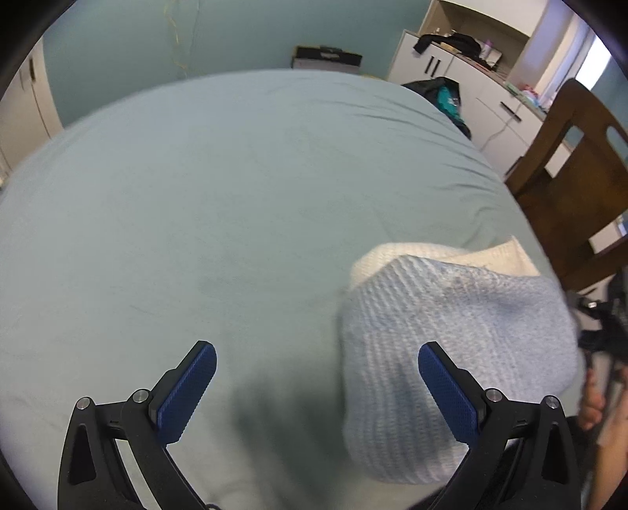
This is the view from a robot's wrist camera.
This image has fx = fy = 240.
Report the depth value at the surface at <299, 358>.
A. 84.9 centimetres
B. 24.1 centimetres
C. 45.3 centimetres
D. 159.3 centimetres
B
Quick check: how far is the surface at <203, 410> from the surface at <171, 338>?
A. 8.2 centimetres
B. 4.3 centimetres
A
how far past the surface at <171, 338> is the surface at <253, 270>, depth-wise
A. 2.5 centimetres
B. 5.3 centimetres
B
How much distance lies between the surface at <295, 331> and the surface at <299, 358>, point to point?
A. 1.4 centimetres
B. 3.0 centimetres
B
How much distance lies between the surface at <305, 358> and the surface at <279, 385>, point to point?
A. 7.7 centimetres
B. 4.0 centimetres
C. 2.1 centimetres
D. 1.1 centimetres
B
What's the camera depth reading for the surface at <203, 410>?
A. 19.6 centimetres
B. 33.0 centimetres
A
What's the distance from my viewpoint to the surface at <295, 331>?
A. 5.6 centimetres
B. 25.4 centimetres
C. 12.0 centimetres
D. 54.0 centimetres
B
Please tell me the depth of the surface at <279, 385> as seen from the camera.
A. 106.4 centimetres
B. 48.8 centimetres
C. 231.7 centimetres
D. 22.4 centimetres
D
